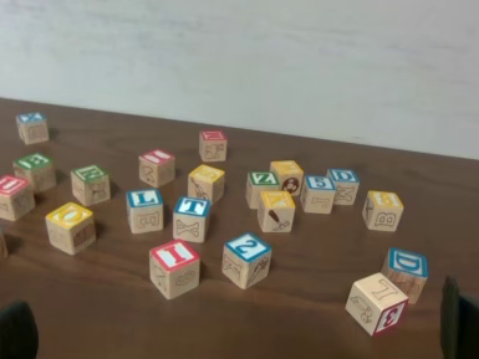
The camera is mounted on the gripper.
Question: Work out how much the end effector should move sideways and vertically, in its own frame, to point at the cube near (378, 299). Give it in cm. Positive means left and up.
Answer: -10.5, -12.5

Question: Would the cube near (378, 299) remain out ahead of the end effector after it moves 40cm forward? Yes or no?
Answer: no

